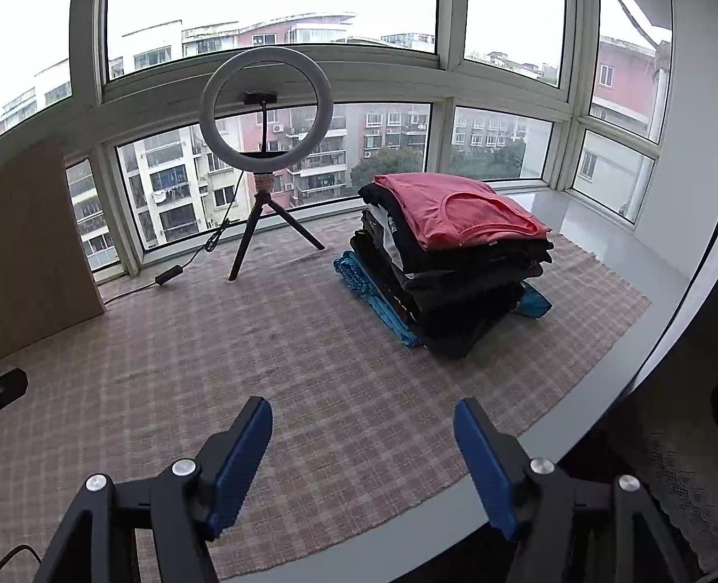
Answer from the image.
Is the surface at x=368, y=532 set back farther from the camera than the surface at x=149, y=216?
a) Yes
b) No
b

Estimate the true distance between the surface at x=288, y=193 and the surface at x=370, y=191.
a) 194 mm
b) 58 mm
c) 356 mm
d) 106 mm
c

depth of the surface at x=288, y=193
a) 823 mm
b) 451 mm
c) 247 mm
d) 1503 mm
a

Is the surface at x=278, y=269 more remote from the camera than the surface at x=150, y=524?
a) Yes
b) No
a

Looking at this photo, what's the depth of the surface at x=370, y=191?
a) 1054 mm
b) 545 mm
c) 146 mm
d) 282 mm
b

